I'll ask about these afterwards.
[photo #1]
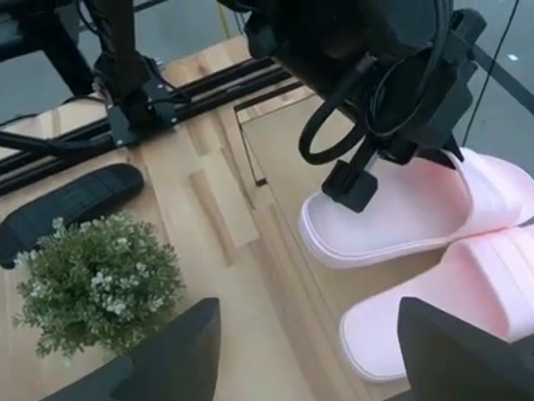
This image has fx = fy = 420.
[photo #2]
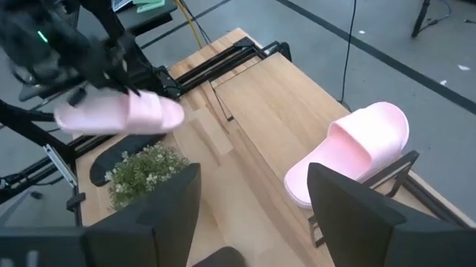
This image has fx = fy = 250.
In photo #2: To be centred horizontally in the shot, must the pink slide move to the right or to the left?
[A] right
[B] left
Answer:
B
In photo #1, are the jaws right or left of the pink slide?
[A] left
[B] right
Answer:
A
